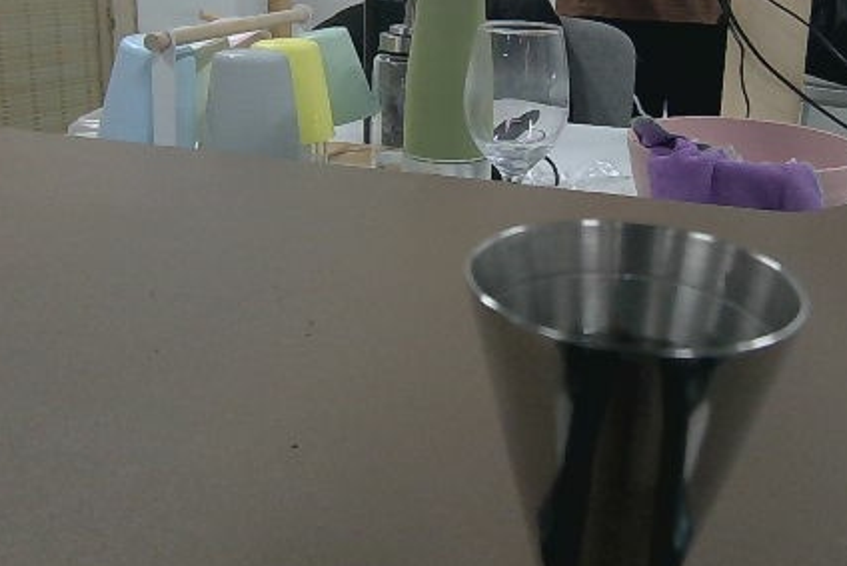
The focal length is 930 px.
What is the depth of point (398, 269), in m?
0.438
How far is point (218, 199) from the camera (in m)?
0.535
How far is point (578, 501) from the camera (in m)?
0.131
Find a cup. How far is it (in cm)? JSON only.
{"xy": [586, 311], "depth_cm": 15.5}
